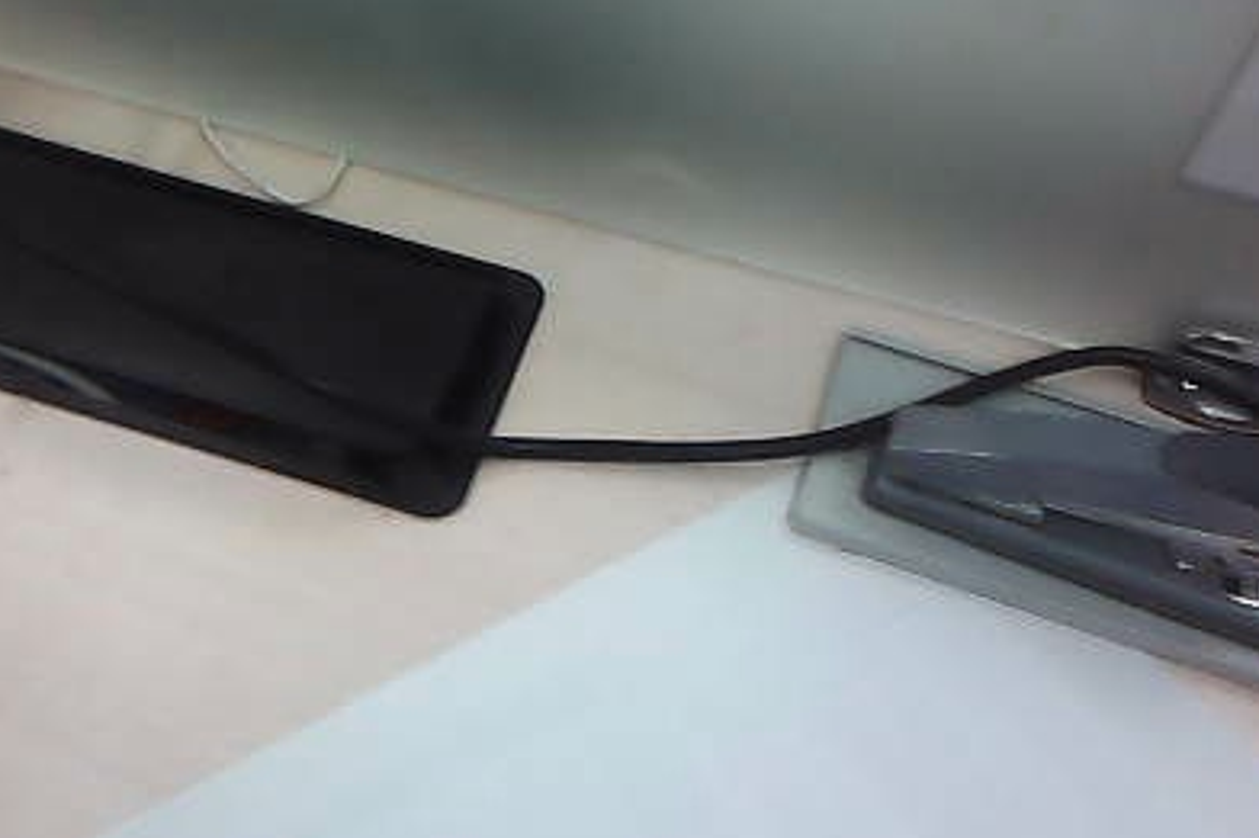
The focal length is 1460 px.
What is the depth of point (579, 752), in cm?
39.3
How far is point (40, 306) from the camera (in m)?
0.483
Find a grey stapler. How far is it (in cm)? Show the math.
Position in the image: (1189, 524)
Edges: (1086, 586), (1144, 429)
Span in the image = sqrt((1144 - 1086)^2 + (586 - 429)^2) = 167 px
Real span ≈ 5.0 cm
Depth = focal length * real span / span in the image = 1460 * 5.0 / 167 = 43.7 cm
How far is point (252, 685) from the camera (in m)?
0.400
